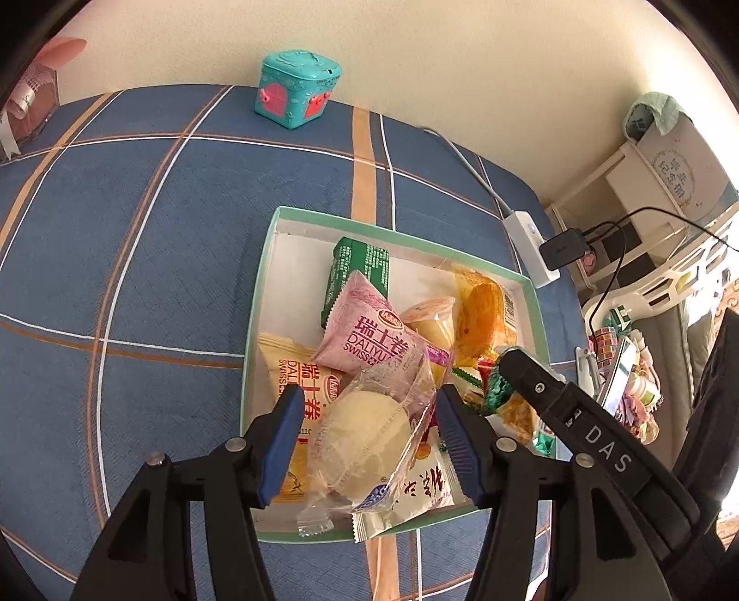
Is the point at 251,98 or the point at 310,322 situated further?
the point at 251,98

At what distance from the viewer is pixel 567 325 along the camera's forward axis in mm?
363

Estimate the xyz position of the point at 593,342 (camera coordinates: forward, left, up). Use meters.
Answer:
(0.404, -0.419, -0.045)

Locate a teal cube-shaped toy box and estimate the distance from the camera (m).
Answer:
(295,88), 0.222 m

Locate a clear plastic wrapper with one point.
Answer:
[365,439]

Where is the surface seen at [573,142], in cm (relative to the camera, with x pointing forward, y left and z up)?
(37.7, -41.8, 35.5)

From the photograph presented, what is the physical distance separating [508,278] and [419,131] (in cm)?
27.9

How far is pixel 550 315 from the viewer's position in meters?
0.348

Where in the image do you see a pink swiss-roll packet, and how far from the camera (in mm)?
(369, 335), 158 mm

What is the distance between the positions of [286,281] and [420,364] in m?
0.118

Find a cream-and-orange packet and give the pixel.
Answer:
[288, 370]

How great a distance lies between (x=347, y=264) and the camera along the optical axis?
0.204 m

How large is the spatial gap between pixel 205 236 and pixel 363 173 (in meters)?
0.178

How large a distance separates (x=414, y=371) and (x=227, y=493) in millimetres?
117

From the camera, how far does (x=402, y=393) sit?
14.0 cm

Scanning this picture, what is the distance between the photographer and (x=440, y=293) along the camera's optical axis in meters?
0.267

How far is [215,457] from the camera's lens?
0.219 feet

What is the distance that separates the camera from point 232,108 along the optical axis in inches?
9.96

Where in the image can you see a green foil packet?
[363, 256]

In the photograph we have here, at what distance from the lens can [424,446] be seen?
17.1 centimetres

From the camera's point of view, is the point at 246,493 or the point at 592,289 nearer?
the point at 246,493

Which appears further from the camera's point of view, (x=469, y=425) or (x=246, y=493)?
(x=469, y=425)
